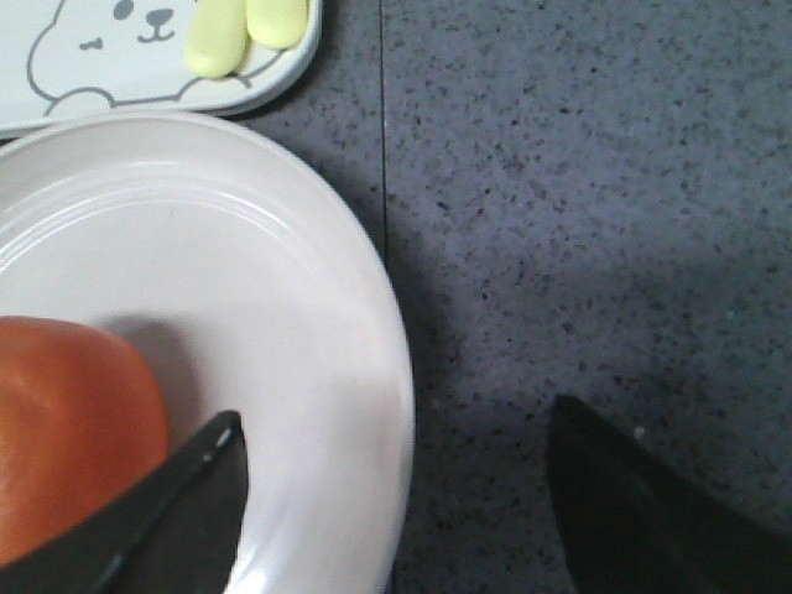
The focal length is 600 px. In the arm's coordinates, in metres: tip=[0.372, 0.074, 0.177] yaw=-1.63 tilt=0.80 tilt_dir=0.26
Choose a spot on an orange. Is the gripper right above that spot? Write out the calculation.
Orange: pixel (83, 423)
Spot straight below the gripper: (459, 468)
Error right in the picture ≈ -0.078 m
Error up in the picture ≈ 0.011 m
Picture right, in the arm's axes = (cos(yaw), sin(yaw)) = (cos(-1.63), sin(-1.63)) = (-0.059, -0.998)
Picture up, in the arm's axes = (-sin(yaw), cos(yaw)) = (0.998, -0.059)
Move = error right × picture right + error up × picture up = -0.078 × (-0.059, -0.998) + 0.011 × (0.998, -0.059) = (0.016, 0.077) m
New position = tip + move = (0.372, 0.074) + (0.016, 0.077) = (0.388, 0.151) m
Length of the move = √(0.016² + 0.077²) = 0.079 m
Lined up (within 0.02 m)? 0.079 ≥ 0.02, so no
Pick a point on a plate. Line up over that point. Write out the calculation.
Plate: pixel (171, 232)
Spot straight below the gripper: (459, 468)
Error right in the picture ≈ -0.089 m
Error up in the picture ≈ 0.079 m
Picture right, in the arm's axes = (cos(yaw), sin(yaw)) = (cos(-1.63), sin(-1.63)) = (-0.059, -0.998)
Picture up, in the arm's axes = (-sin(yaw), cos(yaw)) = (0.998, -0.059)
Move = error right × picture right + error up × picture up = -0.089 × (-0.059, -0.998) + 0.079 × (0.998, -0.059) = (0.084, 0.084) m
New position = tip + move = (0.372, 0.074) + (0.084, 0.084) = (0.456, 0.158) m
Length of the move = √(0.084² + 0.084²) = 0.119 m
Lined up to begin with (within 0.02 m)? 0.119 ≥ 0.02, so no
